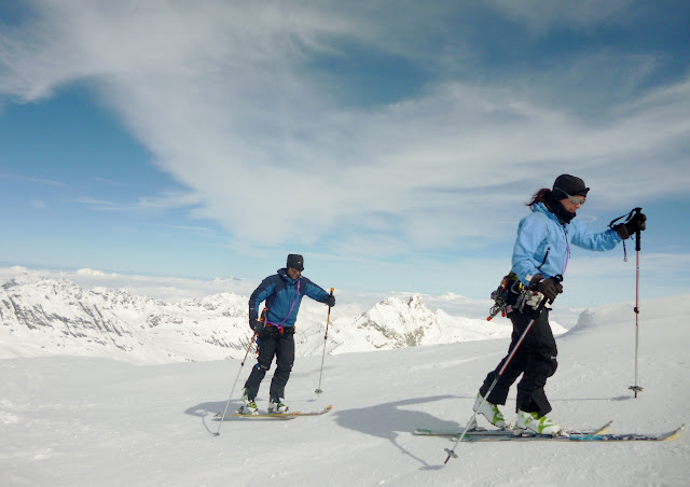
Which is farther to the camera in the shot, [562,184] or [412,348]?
[412,348]

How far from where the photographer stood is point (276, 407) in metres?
8.12

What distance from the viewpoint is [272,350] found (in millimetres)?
8391

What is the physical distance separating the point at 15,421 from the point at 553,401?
9.58 m

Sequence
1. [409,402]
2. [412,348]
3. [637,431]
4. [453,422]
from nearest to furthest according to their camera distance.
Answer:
[637,431] < [453,422] < [409,402] < [412,348]

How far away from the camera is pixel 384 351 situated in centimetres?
1509

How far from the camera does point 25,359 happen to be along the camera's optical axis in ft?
51.0

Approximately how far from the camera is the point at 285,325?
8.50 metres

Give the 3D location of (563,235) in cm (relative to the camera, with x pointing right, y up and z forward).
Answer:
(258, 10, 494)

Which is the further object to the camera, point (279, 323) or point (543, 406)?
point (279, 323)

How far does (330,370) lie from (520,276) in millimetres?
9517

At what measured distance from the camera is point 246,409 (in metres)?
8.02

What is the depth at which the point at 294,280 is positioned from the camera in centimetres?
862

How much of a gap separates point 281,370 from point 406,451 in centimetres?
390

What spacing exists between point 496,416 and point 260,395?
7139 millimetres

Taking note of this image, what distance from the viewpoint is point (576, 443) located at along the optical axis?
430 centimetres

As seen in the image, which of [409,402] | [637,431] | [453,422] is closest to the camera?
[637,431]

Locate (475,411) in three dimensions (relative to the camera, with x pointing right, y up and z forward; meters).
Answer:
(1.60, -2.04, 5.10)

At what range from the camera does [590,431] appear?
4875mm

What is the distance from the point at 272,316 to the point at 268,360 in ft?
2.88

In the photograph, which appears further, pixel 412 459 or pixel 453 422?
pixel 453 422

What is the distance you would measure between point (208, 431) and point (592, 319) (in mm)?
10984

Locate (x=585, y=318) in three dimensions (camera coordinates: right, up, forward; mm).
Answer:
(7368, -2291, 12781)
